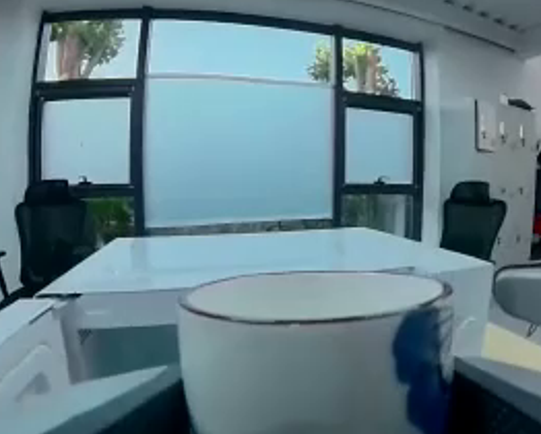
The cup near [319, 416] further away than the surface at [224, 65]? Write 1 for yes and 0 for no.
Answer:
0
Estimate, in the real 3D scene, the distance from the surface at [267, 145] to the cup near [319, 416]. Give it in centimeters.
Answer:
252.0 cm
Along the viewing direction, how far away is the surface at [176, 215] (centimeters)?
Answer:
242.9 cm
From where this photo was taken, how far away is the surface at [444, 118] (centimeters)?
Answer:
242.7 cm
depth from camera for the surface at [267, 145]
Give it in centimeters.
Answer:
250.7 cm
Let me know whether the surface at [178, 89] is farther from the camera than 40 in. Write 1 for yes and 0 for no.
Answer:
1
